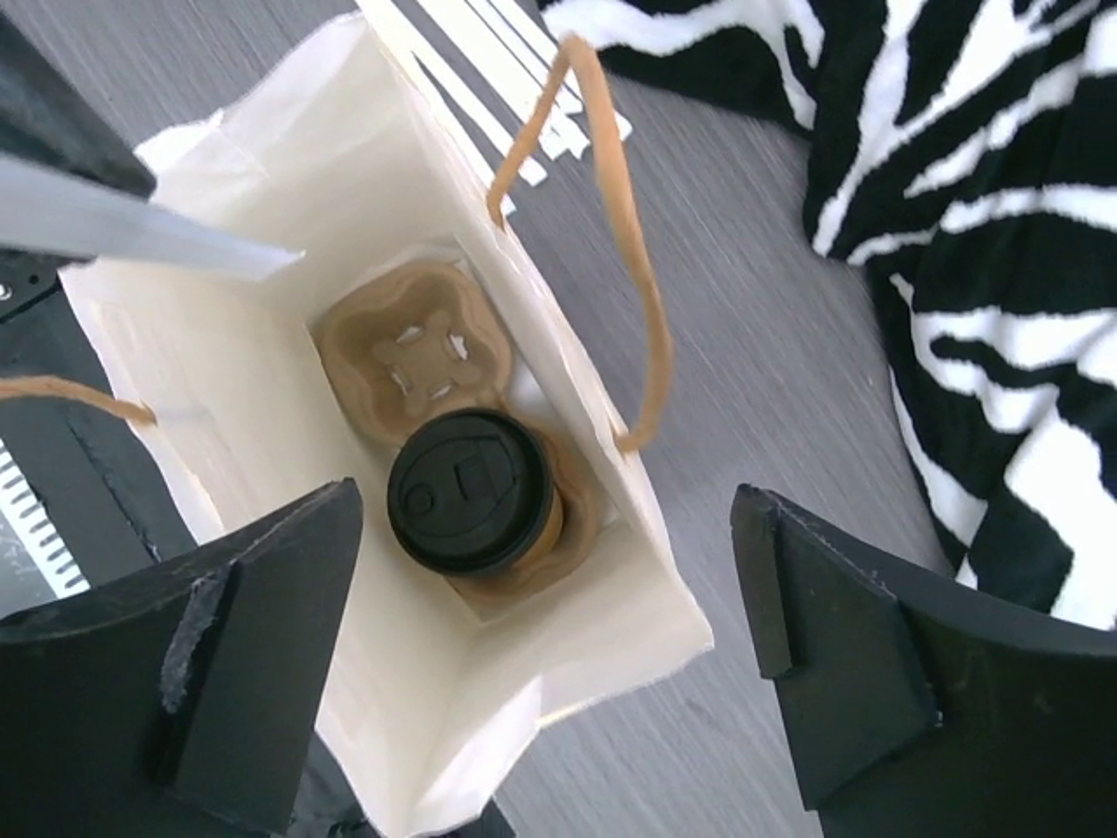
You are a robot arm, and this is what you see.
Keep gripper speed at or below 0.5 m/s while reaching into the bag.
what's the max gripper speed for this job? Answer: The max gripper speed is 0.5 m/s.
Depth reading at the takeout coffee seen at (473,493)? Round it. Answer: approx. 34cm
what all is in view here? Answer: paper bag, lidded cup, cup carrier, striped cloth, white strips, spiral-bound pad
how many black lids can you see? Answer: There is one black lid.
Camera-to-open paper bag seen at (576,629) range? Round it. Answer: approx. 28cm
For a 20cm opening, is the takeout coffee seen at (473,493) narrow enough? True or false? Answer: true
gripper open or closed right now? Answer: open
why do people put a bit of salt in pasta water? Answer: It seasons the pasta as it cooks.
